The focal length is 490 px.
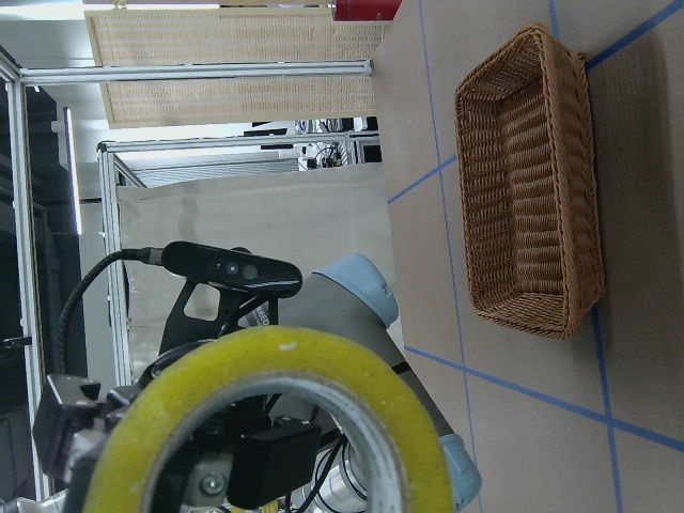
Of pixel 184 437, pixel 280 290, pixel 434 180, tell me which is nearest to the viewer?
pixel 184 437

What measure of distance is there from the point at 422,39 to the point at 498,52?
0.45 metres

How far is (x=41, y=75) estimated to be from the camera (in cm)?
125.3

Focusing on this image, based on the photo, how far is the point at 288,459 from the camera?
8.93 inches

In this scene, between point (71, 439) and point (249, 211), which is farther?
point (249, 211)

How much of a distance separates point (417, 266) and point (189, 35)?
1.07 metres

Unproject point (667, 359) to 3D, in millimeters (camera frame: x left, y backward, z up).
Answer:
(-315, -475, -102)

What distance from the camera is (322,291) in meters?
0.43

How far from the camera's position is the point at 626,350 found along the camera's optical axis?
1.733ft

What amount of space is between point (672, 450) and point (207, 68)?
1318mm

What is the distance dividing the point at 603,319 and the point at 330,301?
1.106 ft

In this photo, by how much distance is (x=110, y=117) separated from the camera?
166.1 centimetres

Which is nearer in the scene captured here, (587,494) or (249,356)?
(249,356)

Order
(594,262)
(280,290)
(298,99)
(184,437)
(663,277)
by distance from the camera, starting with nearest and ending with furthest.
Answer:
1. (184,437)
2. (280,290)
3. (663,277)
4. (594,262)
5. (298,99)

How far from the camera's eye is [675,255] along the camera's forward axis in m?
0.45

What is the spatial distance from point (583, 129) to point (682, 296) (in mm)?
202

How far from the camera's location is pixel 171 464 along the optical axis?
0.611 feet

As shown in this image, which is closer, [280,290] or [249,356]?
[249,356]

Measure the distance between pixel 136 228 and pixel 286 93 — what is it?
2.292ft

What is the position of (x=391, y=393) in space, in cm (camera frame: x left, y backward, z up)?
(-1.8, -18.1, -5.1)

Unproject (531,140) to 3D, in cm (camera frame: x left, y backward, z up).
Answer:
(-24.6, -64.0, 14.8)

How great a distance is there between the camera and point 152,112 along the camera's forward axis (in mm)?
1671

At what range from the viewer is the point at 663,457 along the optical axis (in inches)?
19.37
